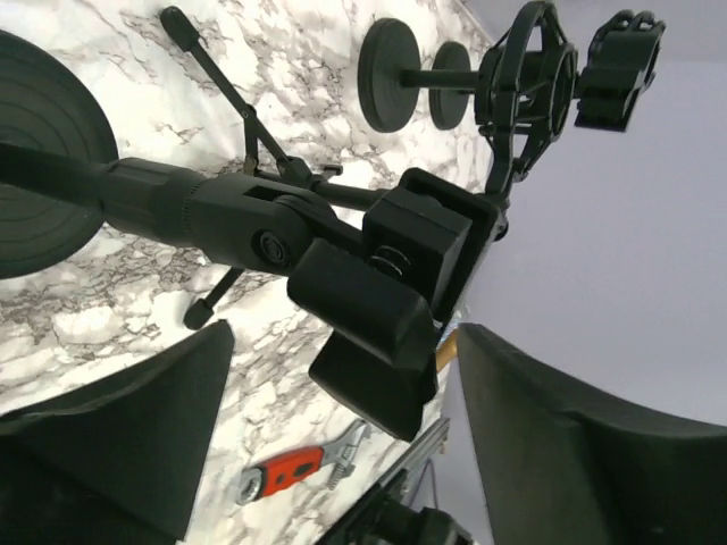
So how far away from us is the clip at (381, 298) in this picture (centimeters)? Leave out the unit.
10.6
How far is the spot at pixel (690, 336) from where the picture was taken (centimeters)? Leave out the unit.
73.8
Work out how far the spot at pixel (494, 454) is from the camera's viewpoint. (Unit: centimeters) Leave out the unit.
10.8
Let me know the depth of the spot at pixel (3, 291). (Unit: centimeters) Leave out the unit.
21.7
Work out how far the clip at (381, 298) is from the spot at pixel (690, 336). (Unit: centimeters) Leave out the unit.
83.6
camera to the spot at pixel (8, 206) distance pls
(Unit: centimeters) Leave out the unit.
19.7
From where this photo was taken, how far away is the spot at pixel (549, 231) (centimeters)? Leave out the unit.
83.3
